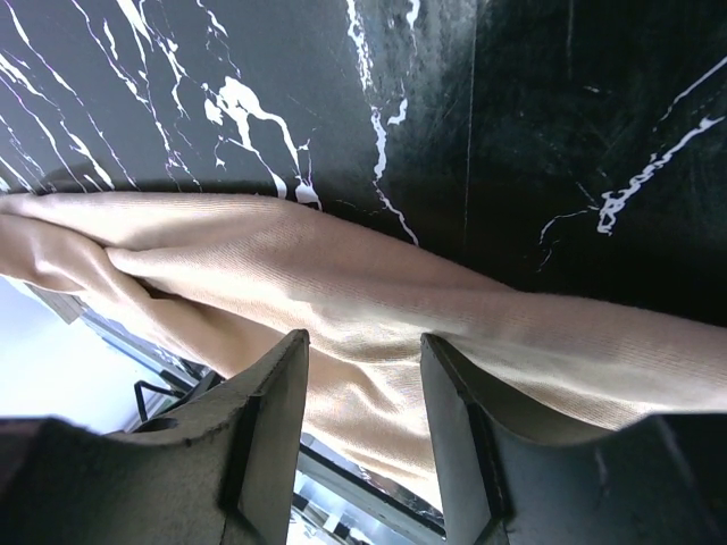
Prompt: the depth at the surface at 46,73, in inches?
Response: 6.3 in

Prompt: how much behind the surface at 571,527 is the surface at 281,439
Use inches.
Response: 2.2 in

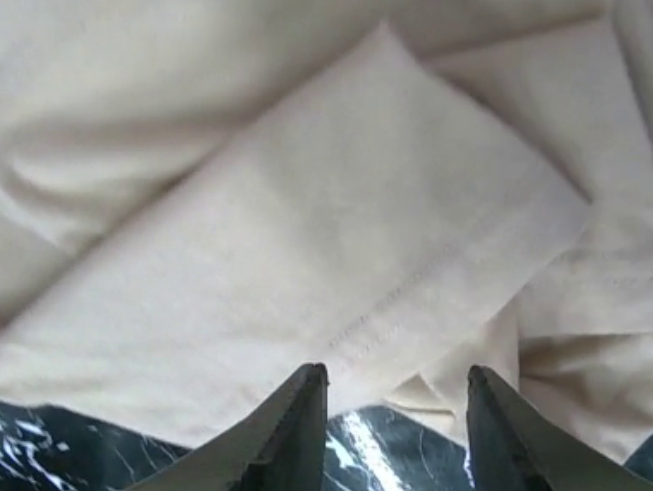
Prompt: the depth at the surface at 187,236, in inches?
Response: 7.5 in

